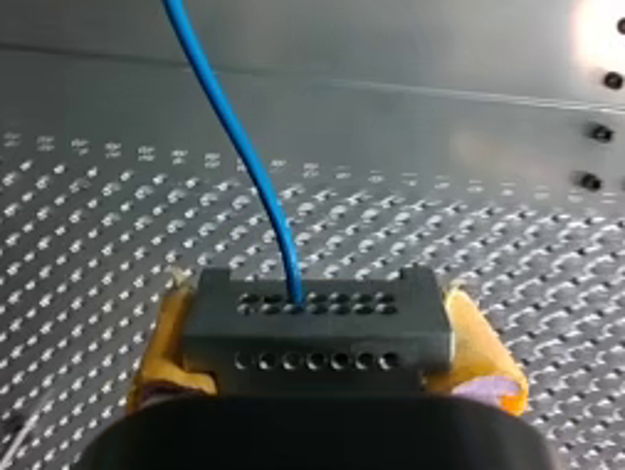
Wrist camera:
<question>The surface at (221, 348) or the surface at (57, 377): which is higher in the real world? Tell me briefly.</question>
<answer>The surface at (221, 348) is higher.</answer>
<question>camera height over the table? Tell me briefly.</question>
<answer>The camera is at 43.1 centimetres.</answer>
